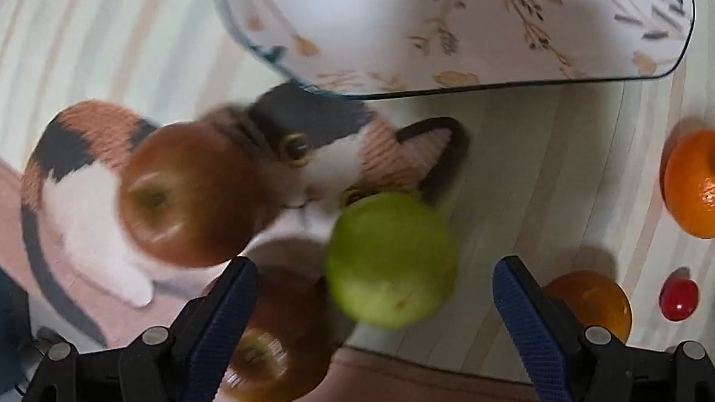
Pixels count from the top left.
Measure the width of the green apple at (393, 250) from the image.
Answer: Somewhere near 1.9 in.
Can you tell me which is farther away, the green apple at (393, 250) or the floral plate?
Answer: The floral plate is deeper.
